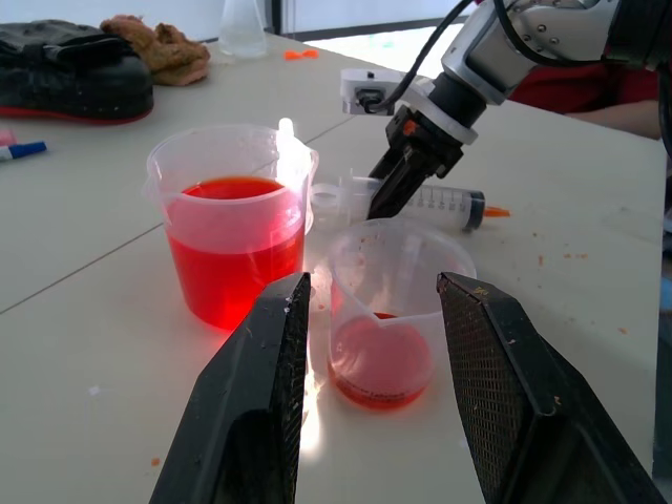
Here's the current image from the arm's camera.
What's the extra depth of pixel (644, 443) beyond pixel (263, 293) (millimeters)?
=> About 159 mm.
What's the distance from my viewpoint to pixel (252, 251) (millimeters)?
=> Depth: 243 mm.
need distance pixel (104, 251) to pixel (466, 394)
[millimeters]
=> I get 322 mm.
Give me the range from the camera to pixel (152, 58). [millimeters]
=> Somewhere near 576 mm.
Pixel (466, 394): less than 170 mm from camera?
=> yes
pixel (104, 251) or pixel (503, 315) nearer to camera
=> Looks like pixel (503, 315).
